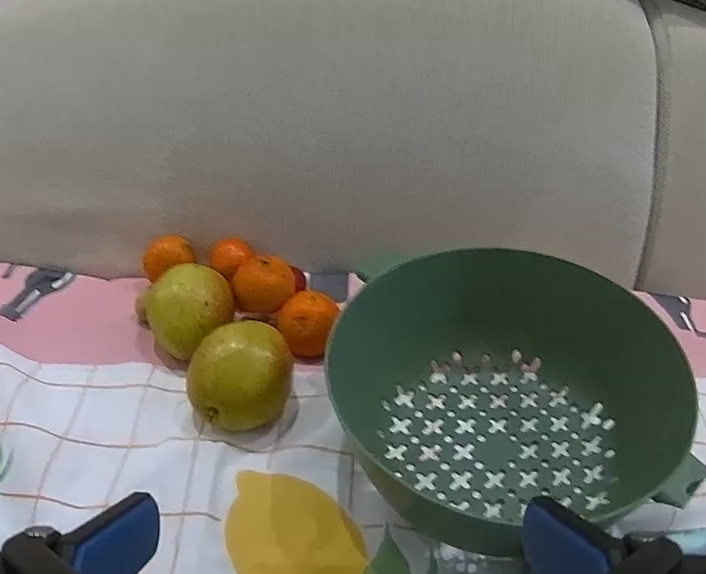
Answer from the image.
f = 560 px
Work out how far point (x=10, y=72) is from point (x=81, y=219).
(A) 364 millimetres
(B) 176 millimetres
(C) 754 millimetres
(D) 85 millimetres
B
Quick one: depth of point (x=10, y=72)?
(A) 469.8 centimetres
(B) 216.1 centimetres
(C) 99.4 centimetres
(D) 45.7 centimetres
D
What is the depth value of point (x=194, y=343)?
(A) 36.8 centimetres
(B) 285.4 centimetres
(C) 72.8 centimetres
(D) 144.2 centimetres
A
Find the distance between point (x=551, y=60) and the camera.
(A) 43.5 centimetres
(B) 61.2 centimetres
A
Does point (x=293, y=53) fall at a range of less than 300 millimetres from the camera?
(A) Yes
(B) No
B
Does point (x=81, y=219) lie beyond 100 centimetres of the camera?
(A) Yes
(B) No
B
